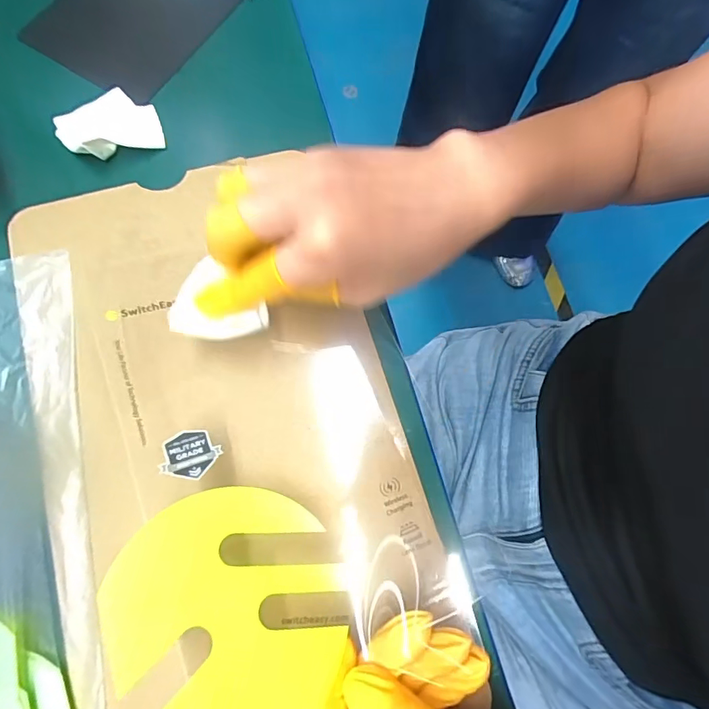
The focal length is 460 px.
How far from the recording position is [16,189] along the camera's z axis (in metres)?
0.293

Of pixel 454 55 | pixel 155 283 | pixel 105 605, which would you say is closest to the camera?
pixel 105 605

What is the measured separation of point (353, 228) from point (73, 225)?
190mm

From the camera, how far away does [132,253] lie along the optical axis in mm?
272

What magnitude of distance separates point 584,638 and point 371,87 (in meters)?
1.516

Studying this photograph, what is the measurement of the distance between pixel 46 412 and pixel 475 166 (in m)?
0.251

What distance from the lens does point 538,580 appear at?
331 millimetres

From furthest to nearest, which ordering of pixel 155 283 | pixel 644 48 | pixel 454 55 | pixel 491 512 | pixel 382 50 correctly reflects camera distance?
pixel 382 50
pixel 454 55
pixel 644 48
pixel 491 512
pixel 155 283

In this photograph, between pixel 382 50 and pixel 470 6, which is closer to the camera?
pixel 470 6

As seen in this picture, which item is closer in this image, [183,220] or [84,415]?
[84,415]

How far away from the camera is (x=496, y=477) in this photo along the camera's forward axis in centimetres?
37.6

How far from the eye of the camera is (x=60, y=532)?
0.230 metres

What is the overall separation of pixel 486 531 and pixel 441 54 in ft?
1.905

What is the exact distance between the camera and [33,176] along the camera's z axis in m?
0.292

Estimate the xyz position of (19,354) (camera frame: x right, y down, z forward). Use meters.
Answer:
(-0.187, 0.000, 0.254)

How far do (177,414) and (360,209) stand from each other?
0.474ft

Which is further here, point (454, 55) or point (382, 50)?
point (382, 50)

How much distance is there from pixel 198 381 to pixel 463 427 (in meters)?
0.240

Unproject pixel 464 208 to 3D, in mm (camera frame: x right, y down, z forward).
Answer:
(51, -67, 209)

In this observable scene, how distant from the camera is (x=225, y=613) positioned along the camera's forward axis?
182 millimetres

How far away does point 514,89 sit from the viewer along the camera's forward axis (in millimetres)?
619

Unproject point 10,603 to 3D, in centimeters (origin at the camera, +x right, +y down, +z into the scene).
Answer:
(-16.2, 11.7, 21.5)

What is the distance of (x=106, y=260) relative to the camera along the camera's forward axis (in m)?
0.269
